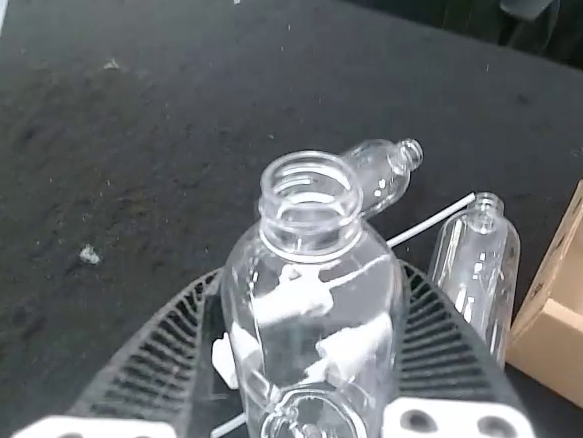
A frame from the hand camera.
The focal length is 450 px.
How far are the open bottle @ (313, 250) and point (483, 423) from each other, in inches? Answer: About 1.8 inches, straight-line.
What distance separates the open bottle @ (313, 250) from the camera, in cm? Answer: The depth is 10.2 centimetres.
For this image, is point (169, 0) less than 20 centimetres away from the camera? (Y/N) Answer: N
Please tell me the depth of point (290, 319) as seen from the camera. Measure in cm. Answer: I'd estimate 10.3 centimetres.
